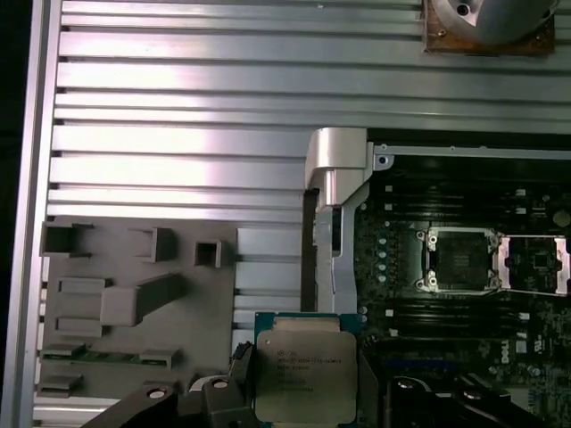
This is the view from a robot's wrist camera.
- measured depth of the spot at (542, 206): 0.403 m.
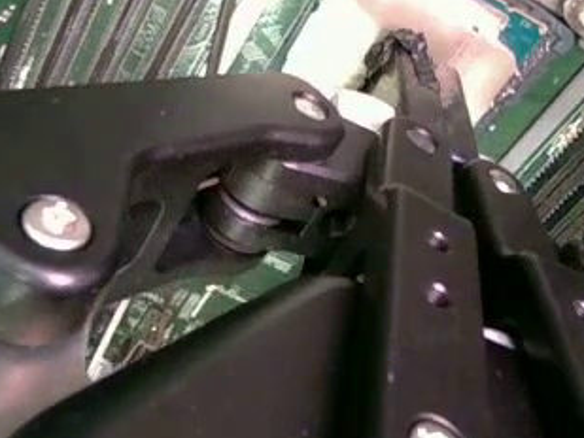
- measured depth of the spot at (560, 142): 0.172 m.
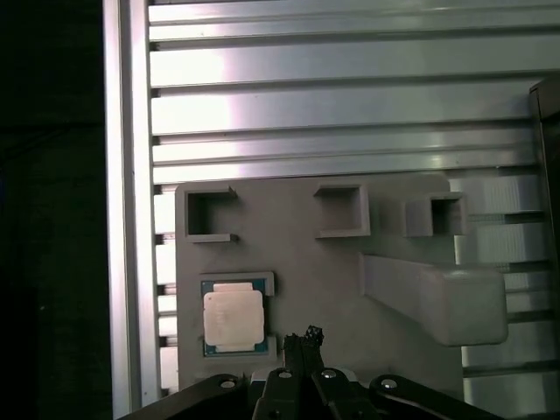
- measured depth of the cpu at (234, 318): 0.250 m.
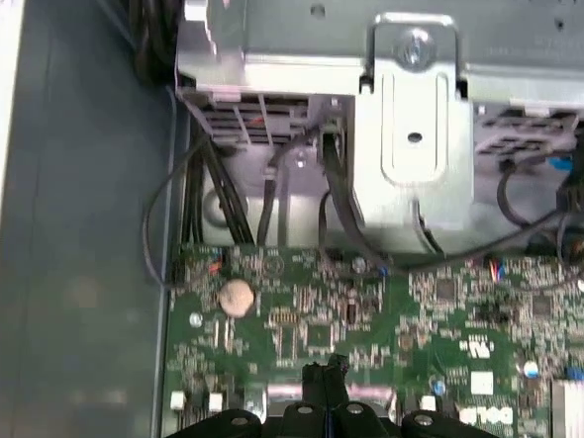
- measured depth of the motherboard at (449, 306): 0.232 m.
